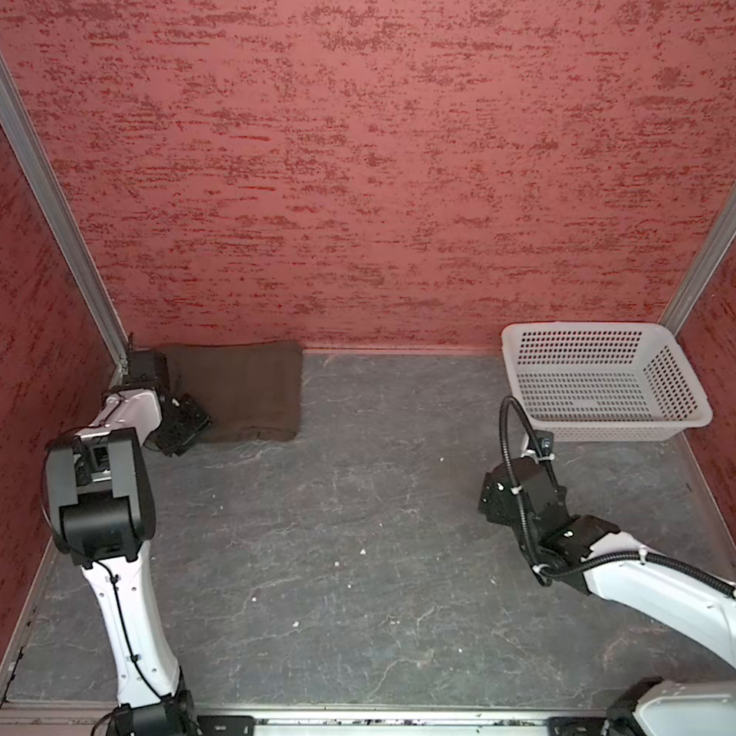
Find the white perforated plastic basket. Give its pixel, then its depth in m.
(622, 381), 1.179 m
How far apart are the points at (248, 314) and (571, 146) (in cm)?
69.6
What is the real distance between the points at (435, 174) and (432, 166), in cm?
1.7
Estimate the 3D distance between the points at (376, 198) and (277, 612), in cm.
71.7
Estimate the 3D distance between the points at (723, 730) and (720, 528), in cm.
58.8
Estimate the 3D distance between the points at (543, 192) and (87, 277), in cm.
87.5
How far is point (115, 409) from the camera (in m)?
0.693
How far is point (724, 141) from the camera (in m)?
0.915
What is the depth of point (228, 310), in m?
1.192
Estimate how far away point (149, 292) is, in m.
1.151
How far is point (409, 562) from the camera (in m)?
0.930
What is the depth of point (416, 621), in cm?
86.8
